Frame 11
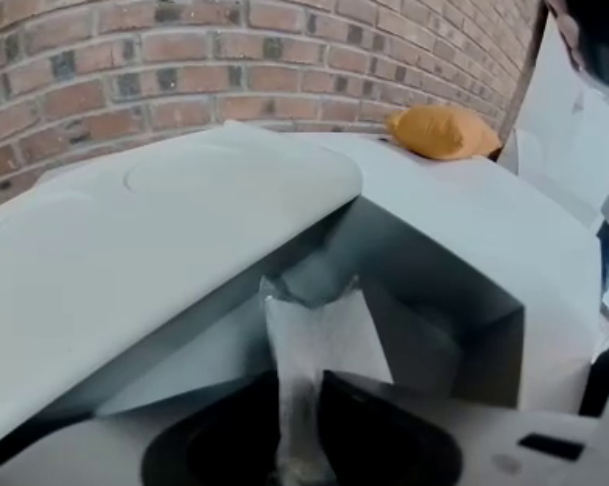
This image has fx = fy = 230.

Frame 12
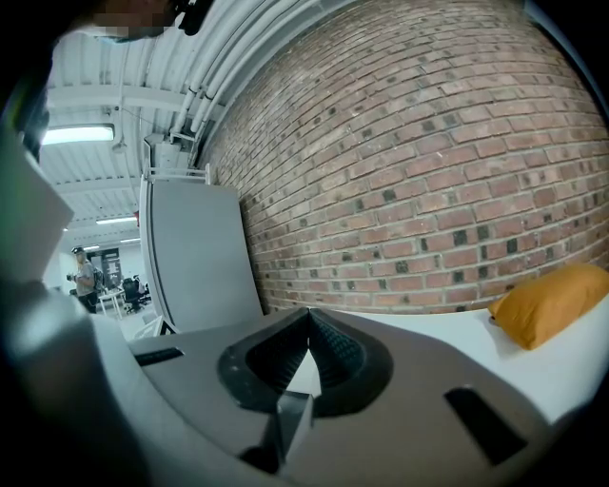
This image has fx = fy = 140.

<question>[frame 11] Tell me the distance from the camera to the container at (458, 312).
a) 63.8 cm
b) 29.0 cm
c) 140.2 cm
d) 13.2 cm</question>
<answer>d) 13.2 cm</answer>
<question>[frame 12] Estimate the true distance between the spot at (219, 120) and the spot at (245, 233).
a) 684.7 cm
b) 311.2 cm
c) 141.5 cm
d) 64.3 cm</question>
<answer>c) 141.5 cm</answer>
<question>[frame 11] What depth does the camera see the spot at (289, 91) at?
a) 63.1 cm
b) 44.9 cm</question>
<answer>b) 44.9 cm</answer>
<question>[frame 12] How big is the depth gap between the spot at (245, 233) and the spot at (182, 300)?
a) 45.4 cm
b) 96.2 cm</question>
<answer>a) 45.4 cm</answer>
